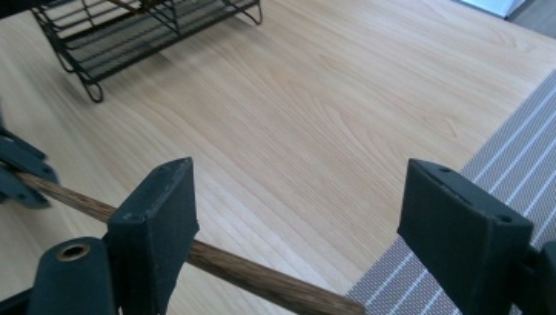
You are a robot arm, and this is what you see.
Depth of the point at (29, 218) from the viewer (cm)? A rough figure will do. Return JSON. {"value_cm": 23}
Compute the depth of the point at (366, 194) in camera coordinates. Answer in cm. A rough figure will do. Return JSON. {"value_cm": 25}
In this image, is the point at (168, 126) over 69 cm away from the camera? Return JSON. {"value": false}
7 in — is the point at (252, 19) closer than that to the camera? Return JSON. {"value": false}
